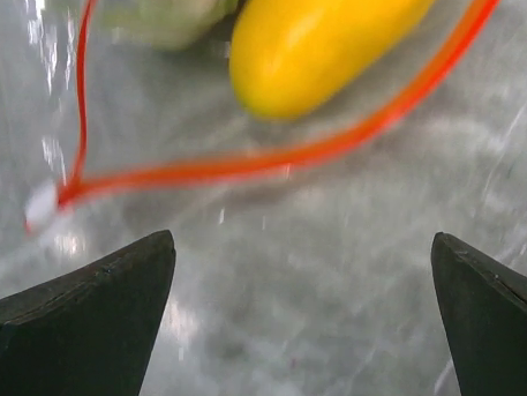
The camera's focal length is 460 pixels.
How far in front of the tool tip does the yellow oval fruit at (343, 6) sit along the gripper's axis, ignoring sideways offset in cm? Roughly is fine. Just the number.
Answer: 8
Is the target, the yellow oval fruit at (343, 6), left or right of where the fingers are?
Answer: right
